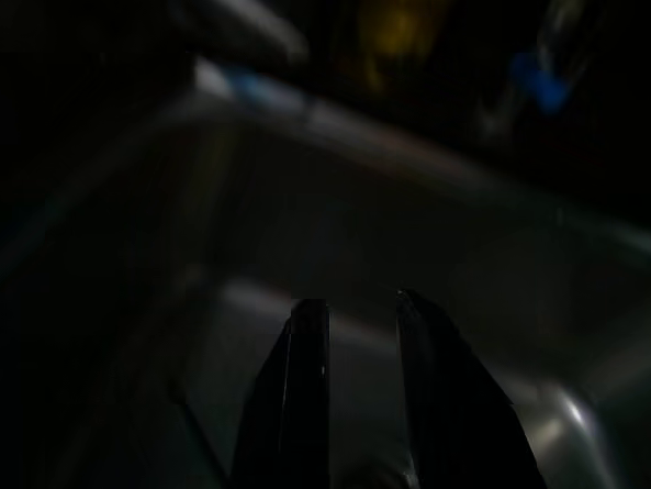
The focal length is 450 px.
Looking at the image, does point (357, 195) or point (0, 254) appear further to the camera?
point (357, 195)

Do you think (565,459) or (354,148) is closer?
(354,148)

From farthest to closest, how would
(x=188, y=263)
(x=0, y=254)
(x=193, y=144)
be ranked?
(x=188, y=263) → (x=193, y=144) → (x=0, y=254)

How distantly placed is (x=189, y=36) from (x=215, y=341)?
0.243 m

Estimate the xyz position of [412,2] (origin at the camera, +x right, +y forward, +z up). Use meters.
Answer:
(0.067, 0.342, 0.188)

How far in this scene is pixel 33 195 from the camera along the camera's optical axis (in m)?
0.197

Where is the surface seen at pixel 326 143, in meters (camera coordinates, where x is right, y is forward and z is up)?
(0.000, 0.334, 0.076)

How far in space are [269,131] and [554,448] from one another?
386 mm

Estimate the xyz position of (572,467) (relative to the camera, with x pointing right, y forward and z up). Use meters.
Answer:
(0.224, 0.403, -0.203)

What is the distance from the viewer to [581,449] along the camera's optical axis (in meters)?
0.412

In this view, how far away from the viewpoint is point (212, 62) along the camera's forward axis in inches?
12.80

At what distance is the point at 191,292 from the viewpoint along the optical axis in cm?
39.4

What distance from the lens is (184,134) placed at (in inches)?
12.01

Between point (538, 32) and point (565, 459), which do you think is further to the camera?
point (565, 459)

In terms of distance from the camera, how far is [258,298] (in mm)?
414

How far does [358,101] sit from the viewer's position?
352 mm

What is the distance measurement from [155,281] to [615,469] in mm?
433

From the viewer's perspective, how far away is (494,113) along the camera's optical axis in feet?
1.212

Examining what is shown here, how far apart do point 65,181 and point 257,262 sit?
0.198 m

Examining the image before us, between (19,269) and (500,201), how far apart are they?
1.060 ft

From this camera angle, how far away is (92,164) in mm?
234

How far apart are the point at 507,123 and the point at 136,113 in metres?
0.290

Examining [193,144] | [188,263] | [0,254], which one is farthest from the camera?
[188,263]
